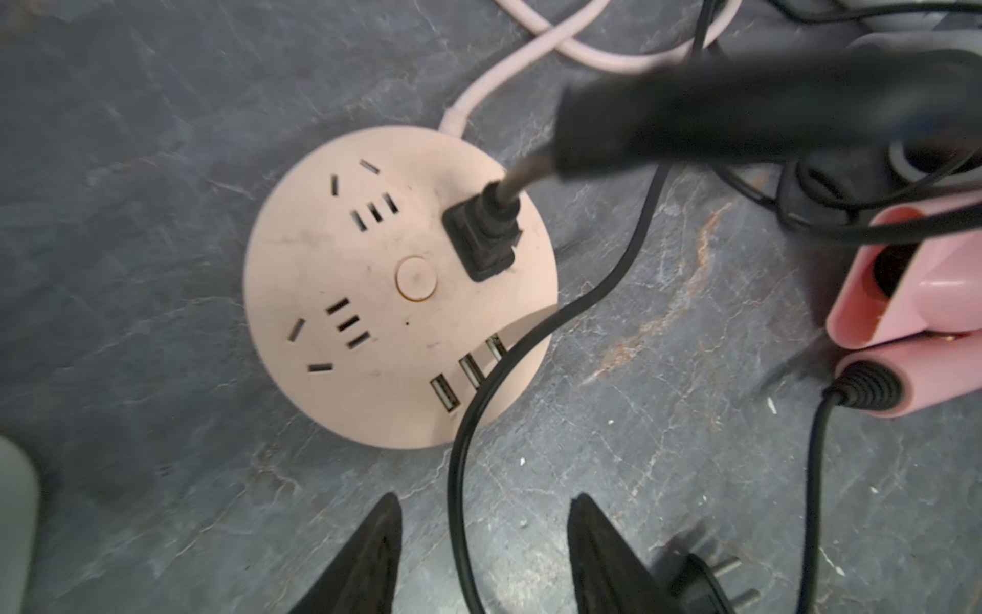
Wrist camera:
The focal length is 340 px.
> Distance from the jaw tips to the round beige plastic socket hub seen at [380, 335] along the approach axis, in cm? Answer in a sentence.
Along the gripper's pointing direction, the round beige plastic socket hub seen at [380, 335] lies ahead of the fingertips by 3.9 cm.
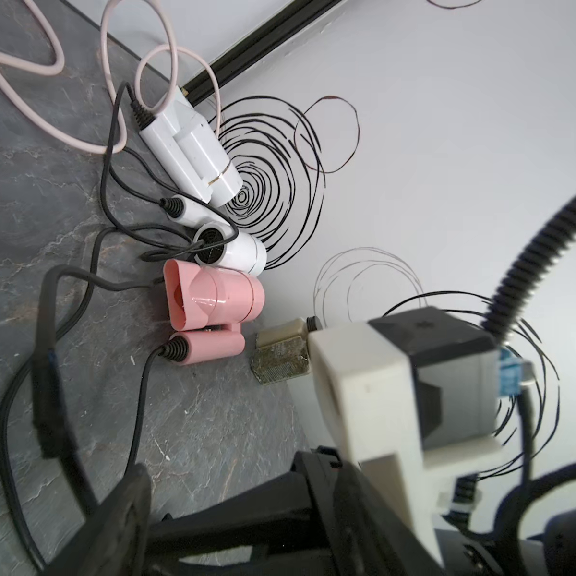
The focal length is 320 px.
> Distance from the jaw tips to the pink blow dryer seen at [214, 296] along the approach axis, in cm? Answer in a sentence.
Along the gripper's pointing direction, the pink blow dryer seen at [214, 296] lies ahead of the fingertips by 24.7 cm.
